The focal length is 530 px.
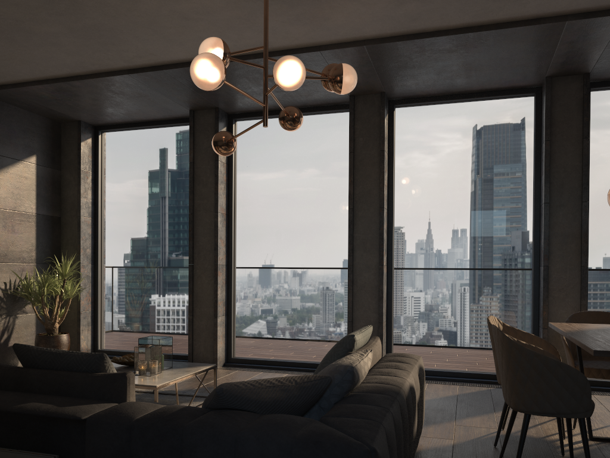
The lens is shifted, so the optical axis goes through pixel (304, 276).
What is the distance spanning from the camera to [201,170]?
6.15 metres

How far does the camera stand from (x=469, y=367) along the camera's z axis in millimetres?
5536

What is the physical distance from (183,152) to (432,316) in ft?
11.8

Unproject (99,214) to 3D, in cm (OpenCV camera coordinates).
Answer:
(-268, -81, 688)

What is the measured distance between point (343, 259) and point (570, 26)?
302 cm

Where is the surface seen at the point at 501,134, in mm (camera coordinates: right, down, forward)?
(2029, -1470, 5422)

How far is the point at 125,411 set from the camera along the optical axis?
6.61ft

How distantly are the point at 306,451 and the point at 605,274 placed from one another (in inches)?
179

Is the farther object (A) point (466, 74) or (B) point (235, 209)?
(B) point (235, 209)

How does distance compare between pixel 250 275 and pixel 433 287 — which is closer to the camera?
pixel 433 287

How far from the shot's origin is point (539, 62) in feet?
15.4

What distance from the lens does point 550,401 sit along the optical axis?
2.72 m

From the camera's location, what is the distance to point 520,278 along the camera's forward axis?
17.7ft

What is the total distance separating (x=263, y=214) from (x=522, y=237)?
2.86m

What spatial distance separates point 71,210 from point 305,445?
19.5 ft

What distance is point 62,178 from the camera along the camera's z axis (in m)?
6.74

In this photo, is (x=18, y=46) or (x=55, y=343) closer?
(x=18, y=46)

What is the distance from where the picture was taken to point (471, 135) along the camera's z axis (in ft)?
18.1

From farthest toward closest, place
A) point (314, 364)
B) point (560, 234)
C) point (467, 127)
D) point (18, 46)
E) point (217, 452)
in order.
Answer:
point (314, 364)
point (467, 127)
point (560, 234)
point (18, 46)
point (217, 452)

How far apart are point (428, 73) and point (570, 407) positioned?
135 inches

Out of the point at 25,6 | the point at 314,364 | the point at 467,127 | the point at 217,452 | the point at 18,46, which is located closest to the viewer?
the point at 217,452

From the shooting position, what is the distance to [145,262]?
6.69 m

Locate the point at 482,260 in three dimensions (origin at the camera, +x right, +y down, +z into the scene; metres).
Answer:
(1.86, -0.18, 5.49)
